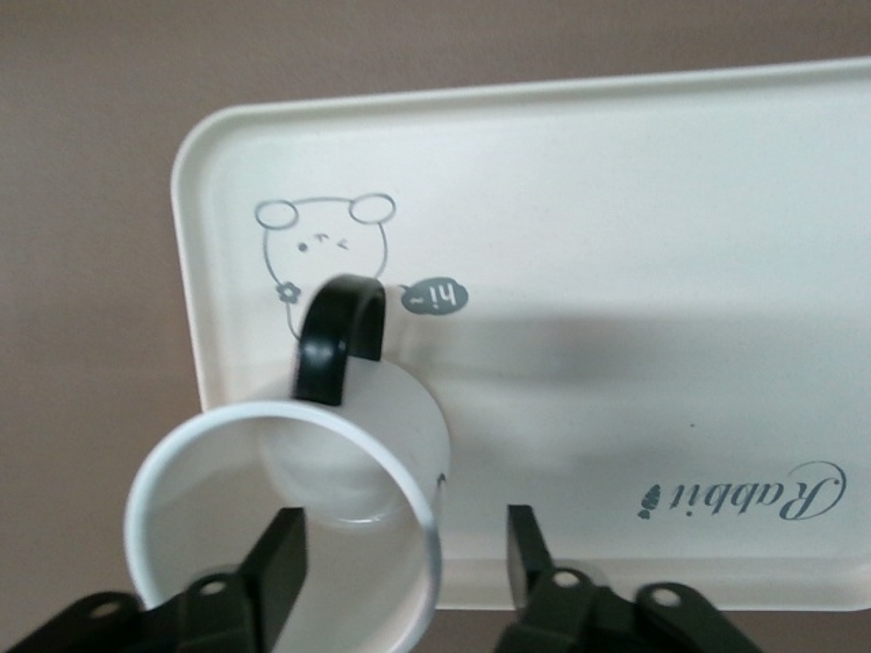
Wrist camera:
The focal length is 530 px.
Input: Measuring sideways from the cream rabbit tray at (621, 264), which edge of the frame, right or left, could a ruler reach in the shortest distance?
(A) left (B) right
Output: (B)
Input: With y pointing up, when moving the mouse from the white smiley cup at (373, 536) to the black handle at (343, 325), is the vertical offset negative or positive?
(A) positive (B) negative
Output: (A)
